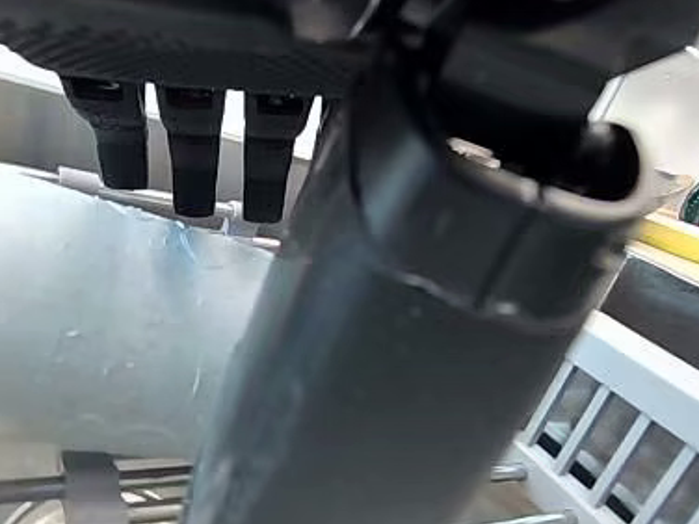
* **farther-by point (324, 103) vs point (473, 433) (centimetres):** 2
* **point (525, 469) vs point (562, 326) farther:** point (525, 469)
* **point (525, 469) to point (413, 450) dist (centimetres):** 26
